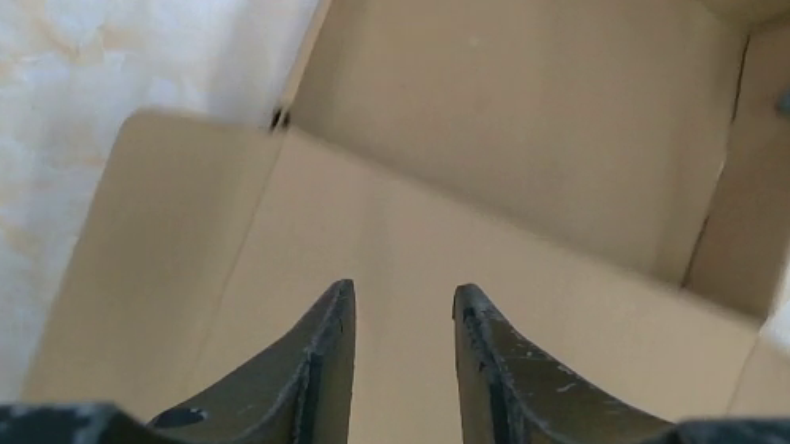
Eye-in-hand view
> how far is the box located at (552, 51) off the gripper centerline, left or right? Tell me briefly.
Estimate: 0.078 m right.
> Looking down the gripper's axis, how far ahead of the tips is the box? Tell me briefly.
0.215 m.
